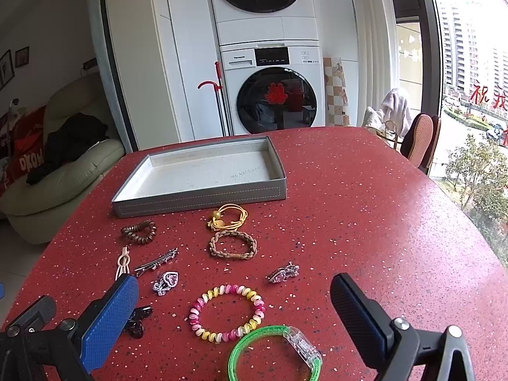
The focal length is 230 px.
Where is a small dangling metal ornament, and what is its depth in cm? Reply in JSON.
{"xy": [281, 274], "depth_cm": 22.2}
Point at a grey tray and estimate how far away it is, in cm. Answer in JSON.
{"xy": [238, 171], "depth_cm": 43.6}
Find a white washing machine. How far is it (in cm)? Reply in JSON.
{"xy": [275, 86], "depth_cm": 119.3}
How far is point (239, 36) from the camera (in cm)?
102.0
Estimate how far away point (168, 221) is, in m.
0.346
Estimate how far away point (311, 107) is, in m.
1.255
